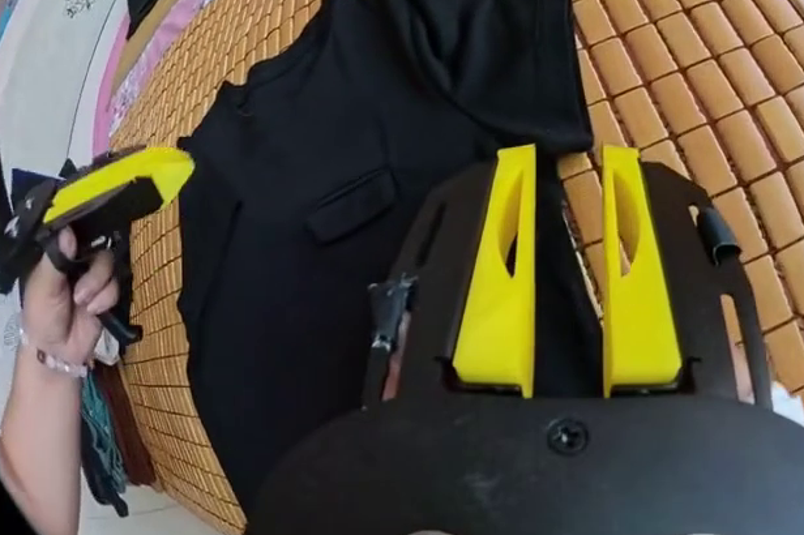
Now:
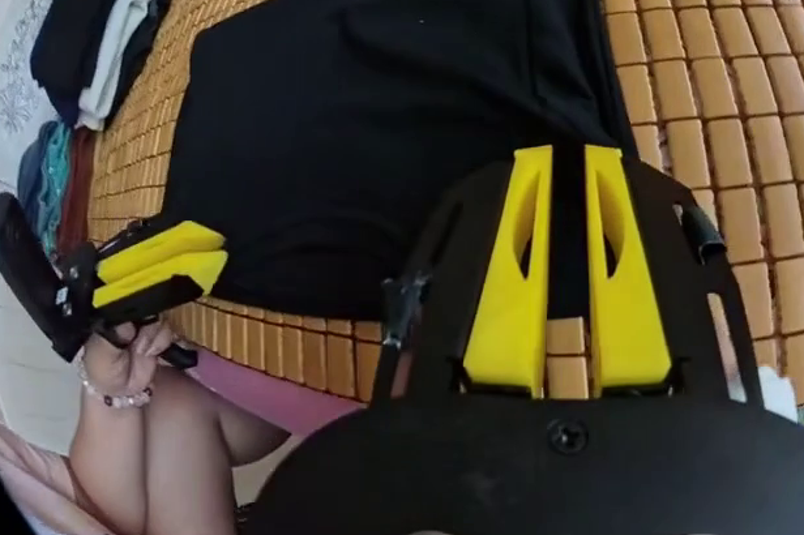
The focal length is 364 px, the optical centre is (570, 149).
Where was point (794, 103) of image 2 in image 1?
out of view
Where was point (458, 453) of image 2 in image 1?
on the gripper
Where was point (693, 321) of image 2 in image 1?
on the gripper
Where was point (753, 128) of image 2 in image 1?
out of view
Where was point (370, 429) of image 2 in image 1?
on the gripper
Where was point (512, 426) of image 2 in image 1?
on the gripper
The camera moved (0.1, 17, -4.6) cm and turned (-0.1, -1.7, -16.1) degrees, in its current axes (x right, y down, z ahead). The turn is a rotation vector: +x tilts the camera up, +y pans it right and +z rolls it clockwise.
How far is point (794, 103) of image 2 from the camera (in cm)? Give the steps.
Same point in image 1: out of view, so can't triangulate
Estimated depth ≈ 18.5 cm
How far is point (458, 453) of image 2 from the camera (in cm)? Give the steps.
Same point in image 1: it moves with the camera, so can't triangulate
Estimated depth ≈ 4.0 cm
